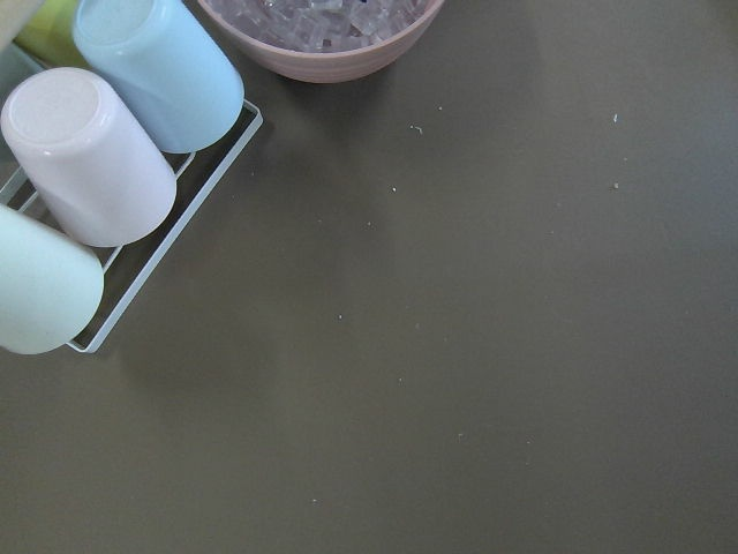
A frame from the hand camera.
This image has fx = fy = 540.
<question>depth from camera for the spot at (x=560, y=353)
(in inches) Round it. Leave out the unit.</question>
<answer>16</answer>
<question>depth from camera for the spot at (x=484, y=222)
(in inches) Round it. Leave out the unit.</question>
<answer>17</answer>
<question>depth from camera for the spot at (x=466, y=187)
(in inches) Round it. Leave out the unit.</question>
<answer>17</answer>
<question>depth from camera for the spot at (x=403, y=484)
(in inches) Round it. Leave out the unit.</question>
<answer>16</answer>
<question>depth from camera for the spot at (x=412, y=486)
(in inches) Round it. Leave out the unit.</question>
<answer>16</answer>
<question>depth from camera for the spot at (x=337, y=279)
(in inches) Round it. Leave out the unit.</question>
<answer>17</answer>
